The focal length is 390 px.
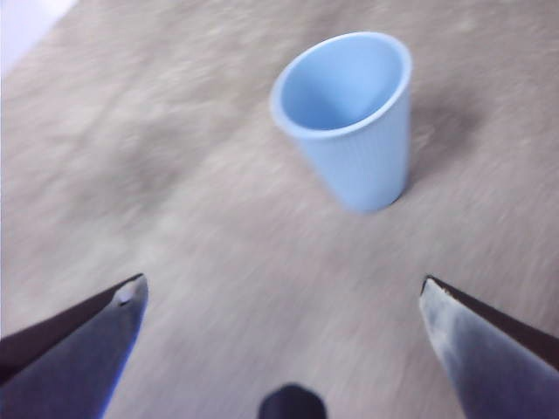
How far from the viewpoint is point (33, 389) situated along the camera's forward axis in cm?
7.7

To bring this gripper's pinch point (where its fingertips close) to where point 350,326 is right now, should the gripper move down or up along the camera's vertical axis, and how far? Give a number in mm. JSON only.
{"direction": "down", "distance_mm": 54}

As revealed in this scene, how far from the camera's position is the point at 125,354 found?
11.2 centimetres

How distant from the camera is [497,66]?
331 mm

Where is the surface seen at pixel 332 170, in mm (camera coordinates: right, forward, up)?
(29, 252, 24)

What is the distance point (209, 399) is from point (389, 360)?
126 millimetres

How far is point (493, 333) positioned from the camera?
3.72 inches

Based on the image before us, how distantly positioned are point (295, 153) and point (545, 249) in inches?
8.21

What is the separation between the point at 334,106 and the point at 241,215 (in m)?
0.127

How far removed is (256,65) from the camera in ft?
1.508

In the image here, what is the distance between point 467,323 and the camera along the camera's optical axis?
0.104m

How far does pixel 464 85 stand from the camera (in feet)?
1.094

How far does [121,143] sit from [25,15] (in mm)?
440

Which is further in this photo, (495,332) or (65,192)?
(65,192)

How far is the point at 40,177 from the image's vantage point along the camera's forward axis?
499mm

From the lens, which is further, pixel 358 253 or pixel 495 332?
pixel 358 253

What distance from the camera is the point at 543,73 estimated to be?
312 mm

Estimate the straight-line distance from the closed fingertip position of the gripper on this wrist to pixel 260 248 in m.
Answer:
0.191

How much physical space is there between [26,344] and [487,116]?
0.326m

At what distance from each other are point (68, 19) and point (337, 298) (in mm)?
809

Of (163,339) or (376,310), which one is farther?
(163,339)

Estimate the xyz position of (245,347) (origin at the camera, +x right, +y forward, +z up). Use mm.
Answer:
(-29, 283, -100)

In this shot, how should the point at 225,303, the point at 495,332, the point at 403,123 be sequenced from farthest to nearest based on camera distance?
the point at 225,303 > the point at 403,123 > the point at 495,332

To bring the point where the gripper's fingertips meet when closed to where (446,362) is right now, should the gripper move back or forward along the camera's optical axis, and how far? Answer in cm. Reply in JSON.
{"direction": "back", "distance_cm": 1.9}

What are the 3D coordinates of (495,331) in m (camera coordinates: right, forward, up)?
(0.050, 0.094, -0.029)

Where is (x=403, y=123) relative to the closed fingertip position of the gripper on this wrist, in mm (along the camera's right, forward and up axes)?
(69, 99, 76)

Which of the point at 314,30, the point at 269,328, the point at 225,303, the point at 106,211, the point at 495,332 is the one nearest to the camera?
the point at 495,332
